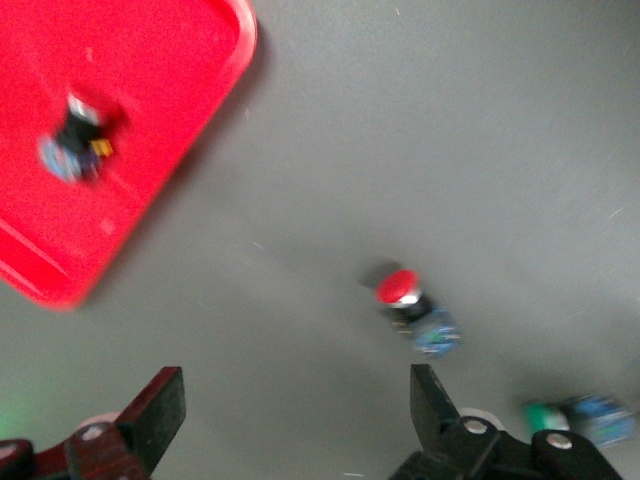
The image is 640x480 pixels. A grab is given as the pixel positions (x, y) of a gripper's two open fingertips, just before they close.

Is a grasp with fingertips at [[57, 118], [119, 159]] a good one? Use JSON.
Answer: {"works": true}

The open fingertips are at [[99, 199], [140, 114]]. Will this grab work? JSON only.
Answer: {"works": false, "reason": "misses"}

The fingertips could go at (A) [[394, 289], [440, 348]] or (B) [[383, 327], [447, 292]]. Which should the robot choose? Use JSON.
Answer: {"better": "B", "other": "finger_hits_object"}

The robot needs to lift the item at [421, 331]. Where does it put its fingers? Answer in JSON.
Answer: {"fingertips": [[388, 327], [441, 293]]}

